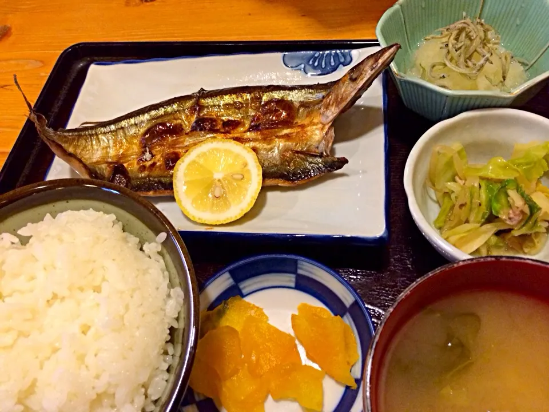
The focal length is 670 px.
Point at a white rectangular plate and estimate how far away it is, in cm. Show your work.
Pixel: (275, 205)
Edge pixels: (87, 74), (385, 186)
Span in the image = √((385 − 87)² + (186 − 74)²) = 318 px
True span ≈ 20.8 cm
Distance = focal length × true span / span in the image = 670 × 20.8 / 318 = 43.8 cm
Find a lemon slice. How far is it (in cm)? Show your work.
Pixel: (217, 181)
Edge pixels: (178, 203), (257, 158)
Span in the image = √((257 − 178)² + (203 − 158)²) = 91 px
True span ≈ 5.7 cm
Distance = focal length × true span / span in the image = 670 × 5.7 / 91 = 42.0 cm
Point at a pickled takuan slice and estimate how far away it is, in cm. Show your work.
Pixel: (323, 343)
Edge pixels: (299, 305), (354, 388)
Span in the image = √((354 − 299)² + (388 − 305)²) = 100 px
True span ≈ 5.2 cm
Distance = focal length × true span / span in the image = 670 × 5.2 / 100 = 34.8 cm
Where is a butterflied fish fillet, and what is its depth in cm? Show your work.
Pixel: (219, 115)
Edge pixels: (59, 155), (388, 64)
Span in the image = √((388 − 59)² + (155 − 64)²) = 341 px
True span ≈ 22.0 cm
Distance = focal length × true span / span in the image = 670 × 22.0 / 341 = 43.2 cm
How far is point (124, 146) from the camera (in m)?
0.435
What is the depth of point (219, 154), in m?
0.418
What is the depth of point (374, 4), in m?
0.501
